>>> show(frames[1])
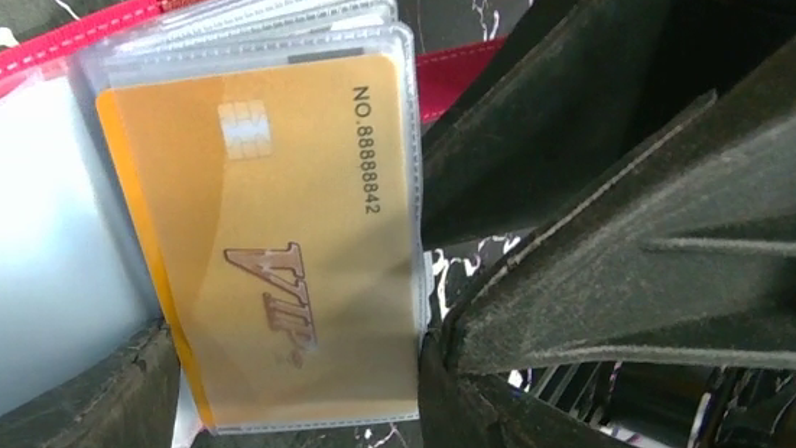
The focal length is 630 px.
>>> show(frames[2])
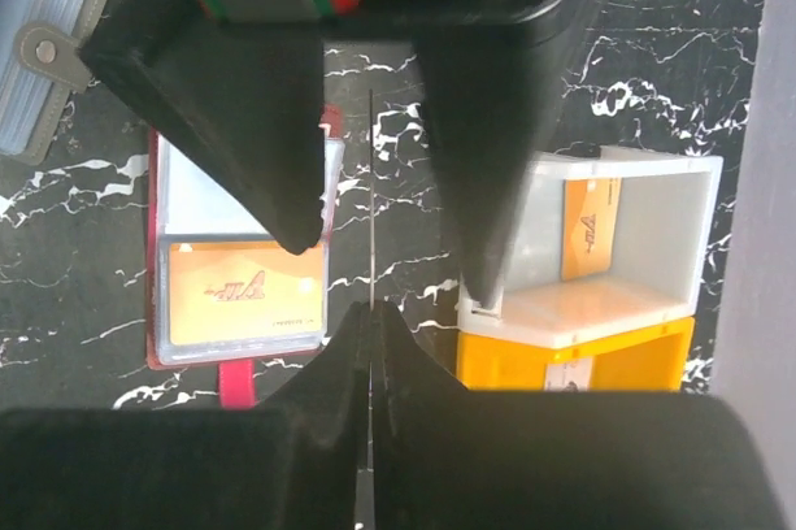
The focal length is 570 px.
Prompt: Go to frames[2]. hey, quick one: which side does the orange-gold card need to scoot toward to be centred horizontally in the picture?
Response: right

